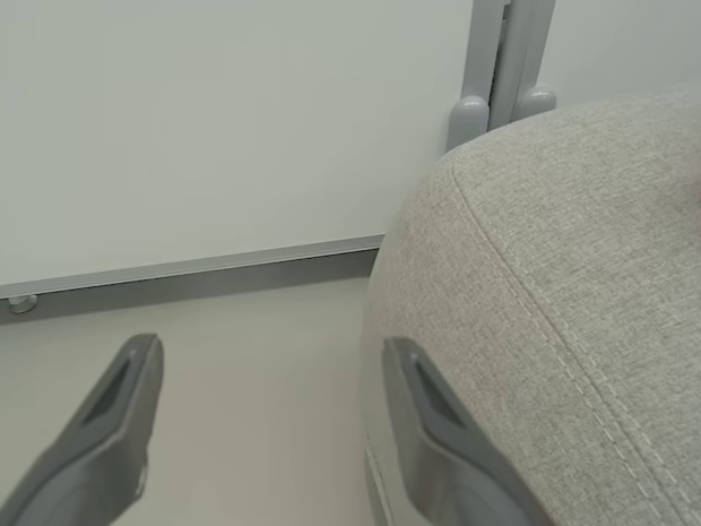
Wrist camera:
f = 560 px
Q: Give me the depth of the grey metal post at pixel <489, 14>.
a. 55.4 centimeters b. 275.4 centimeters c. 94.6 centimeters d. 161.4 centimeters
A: a.
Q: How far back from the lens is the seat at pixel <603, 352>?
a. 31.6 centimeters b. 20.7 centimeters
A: b.
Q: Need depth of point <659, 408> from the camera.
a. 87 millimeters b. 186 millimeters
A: b.
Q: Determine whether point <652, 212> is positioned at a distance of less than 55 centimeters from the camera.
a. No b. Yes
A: b.
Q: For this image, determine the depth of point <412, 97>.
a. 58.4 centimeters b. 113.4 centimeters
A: a.
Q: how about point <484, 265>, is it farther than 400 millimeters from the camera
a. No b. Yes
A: a.
